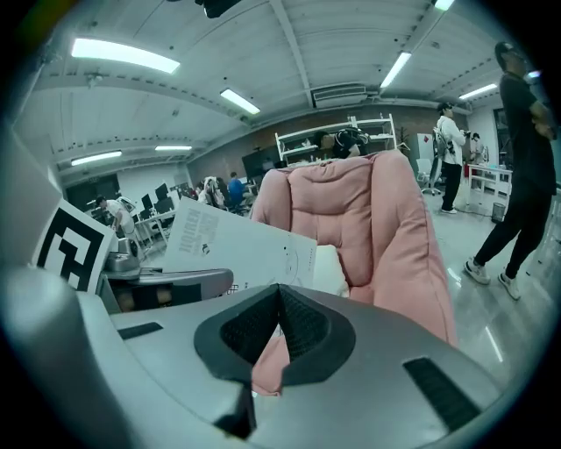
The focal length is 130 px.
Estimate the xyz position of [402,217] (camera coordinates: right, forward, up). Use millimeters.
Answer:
(339, 292, 14)

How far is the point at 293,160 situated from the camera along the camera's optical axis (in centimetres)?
343.7

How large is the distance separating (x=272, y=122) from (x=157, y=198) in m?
3.59

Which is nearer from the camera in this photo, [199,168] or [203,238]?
[203,238]

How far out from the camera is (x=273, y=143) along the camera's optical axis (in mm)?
3556

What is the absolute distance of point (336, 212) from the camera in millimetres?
514

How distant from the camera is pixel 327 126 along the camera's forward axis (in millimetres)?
2693

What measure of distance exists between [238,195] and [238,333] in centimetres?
373.2

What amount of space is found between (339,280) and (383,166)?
42.7 cm

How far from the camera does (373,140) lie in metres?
2.65

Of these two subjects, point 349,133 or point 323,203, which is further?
point 349,133

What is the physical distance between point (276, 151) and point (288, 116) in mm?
1187

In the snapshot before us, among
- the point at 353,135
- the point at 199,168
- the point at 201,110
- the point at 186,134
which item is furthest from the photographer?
the point at 199,168

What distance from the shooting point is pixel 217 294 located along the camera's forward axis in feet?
0.39

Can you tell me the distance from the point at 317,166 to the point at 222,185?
324.4 cm

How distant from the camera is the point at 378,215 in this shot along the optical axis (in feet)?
1.26

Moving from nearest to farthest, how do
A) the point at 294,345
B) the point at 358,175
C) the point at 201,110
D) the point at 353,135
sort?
the point at 294,345
the point at 358,175
the point at 353,135
the point at 201,110

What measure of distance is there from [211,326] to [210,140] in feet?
18.10

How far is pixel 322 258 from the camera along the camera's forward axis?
0.42m

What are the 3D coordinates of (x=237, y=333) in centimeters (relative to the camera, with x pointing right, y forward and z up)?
(-2.4, 6.0, -6.3)

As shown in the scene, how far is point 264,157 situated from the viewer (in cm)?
352.2

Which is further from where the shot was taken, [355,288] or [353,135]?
[353,135]

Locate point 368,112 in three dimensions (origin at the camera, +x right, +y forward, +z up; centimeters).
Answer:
(235.7, 255.4, 293.4)
